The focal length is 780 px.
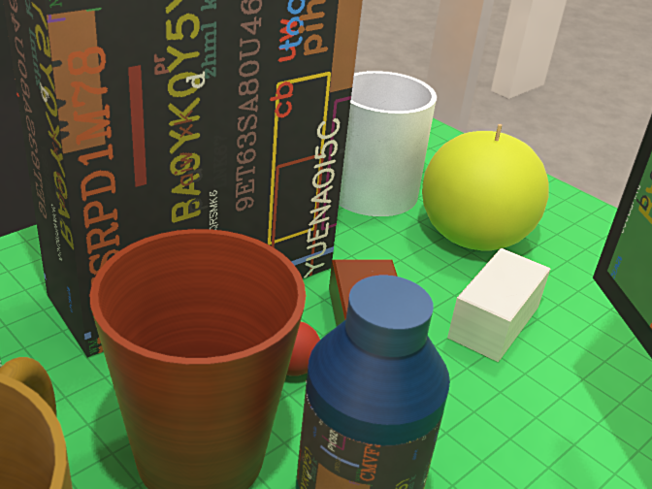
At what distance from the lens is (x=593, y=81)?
2.442 m

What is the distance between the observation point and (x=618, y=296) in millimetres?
346

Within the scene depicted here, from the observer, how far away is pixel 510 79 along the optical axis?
2.240 m

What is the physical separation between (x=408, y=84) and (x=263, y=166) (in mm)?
176

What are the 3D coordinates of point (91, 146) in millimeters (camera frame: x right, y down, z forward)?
(-101, -42, 335)

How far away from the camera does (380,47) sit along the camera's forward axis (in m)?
2.531

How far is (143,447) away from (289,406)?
0.091 meters

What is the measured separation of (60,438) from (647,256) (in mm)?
236

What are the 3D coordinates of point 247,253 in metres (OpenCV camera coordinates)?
(-0.033, 0.004, 0.330)

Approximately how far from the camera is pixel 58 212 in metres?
0.362

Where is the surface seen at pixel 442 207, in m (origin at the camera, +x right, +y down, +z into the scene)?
(0.071, -0.023, 0.479)

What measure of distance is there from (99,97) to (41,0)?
0.046m

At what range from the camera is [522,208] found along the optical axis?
468mm

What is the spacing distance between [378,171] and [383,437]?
0.849 ft

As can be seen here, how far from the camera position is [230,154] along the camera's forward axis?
1.259ft

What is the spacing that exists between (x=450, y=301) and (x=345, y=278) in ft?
0.231

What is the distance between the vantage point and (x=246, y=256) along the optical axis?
0.331m

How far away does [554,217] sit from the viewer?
55.0cm
